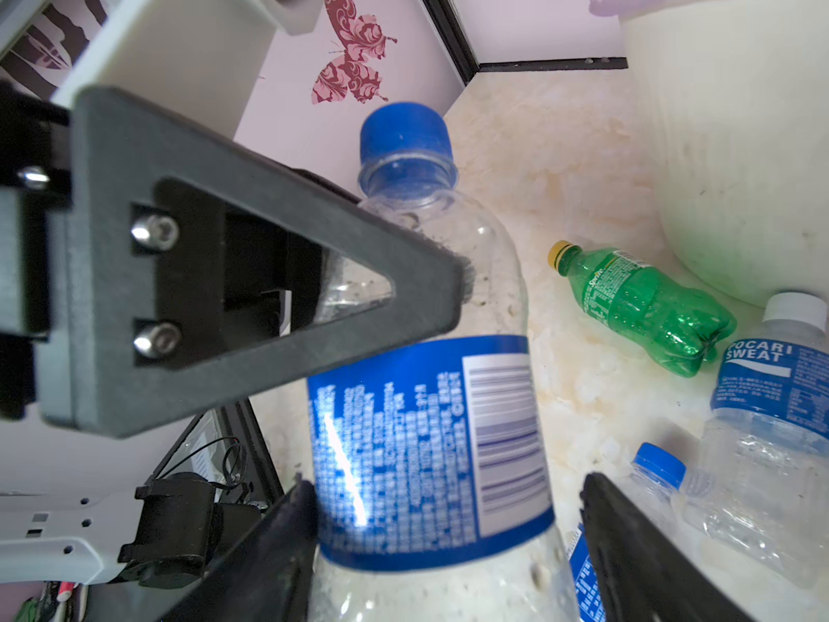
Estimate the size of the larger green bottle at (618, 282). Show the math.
Physical size: about 15.6 cm
Opposite edges: (559, 241), (714, 350)
Apparent size = sqrt((714 - 559)^2 + (350 - 241)^2) = 189 px
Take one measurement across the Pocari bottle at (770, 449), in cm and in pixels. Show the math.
Physical size: about 15.7 cm
Opposite edges: (746, 553), (807, 294)
Apparent size = sqrt((807 - 746)^2 + (553 - 294)^2) = 266 px
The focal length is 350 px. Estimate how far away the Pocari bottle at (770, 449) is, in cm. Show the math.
Depth = focal length * physical size / apparent size = 350 * 15.7 / 266 = 20.7 cm
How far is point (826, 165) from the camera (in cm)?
15.7
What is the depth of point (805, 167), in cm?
16.2
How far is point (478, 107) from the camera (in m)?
0.624
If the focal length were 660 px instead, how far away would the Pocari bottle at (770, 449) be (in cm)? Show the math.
Depth = focal length * physical size / apparent size = 660 * 15.7 / 266 = 39.0 cm
